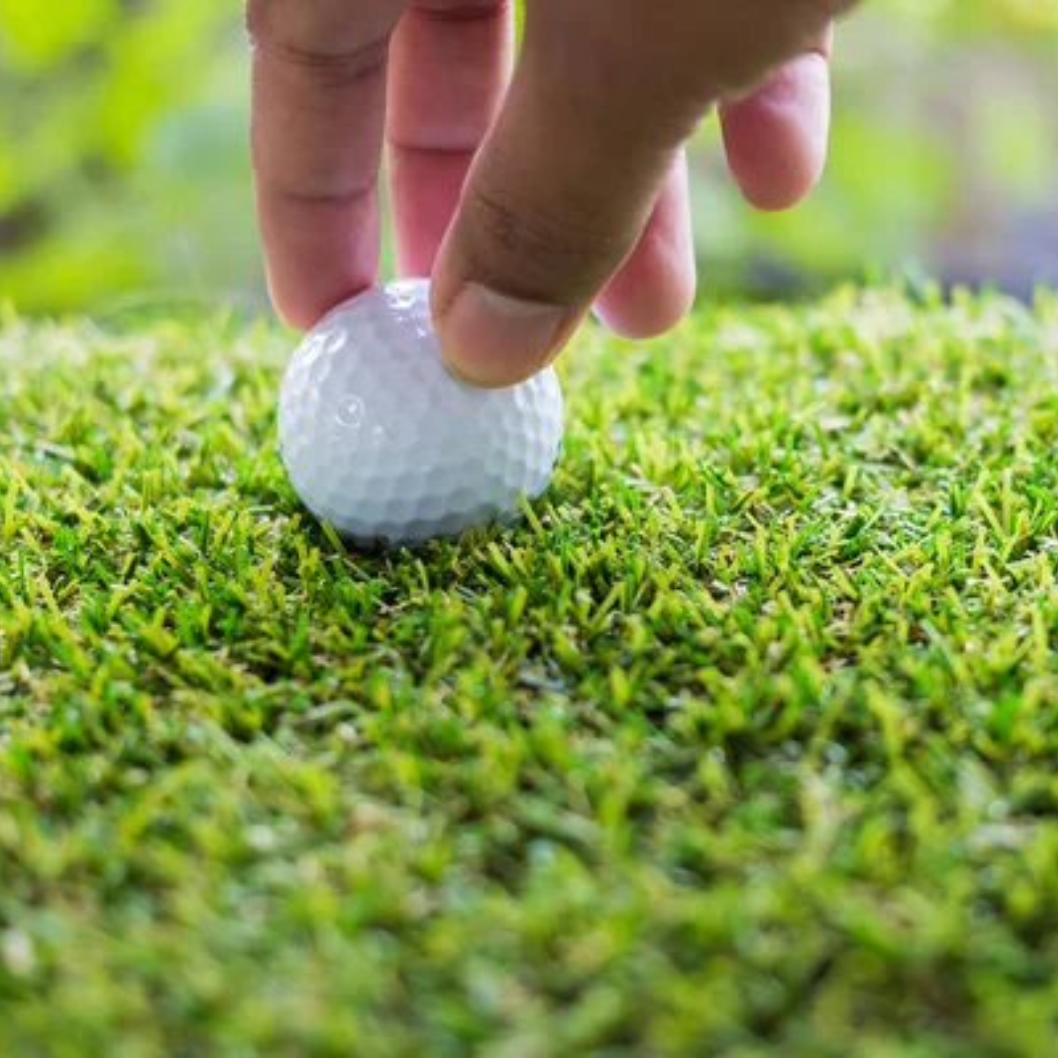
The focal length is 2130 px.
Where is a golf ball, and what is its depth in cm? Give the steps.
Position in the image: (408, 427)
Opposite edges: (286, 371), (546, 488)
Apparent size = sqrt((546 - 286)^2 + (488 - 371)^2) = 285 px
Actual size: about 4.3 cm
Depth = focal length * actual size / apparent size = 2130 * 4.3 / 285 = 32.1 cm
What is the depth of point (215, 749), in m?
0.270
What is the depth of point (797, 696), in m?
0.277
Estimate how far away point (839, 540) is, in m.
0.322
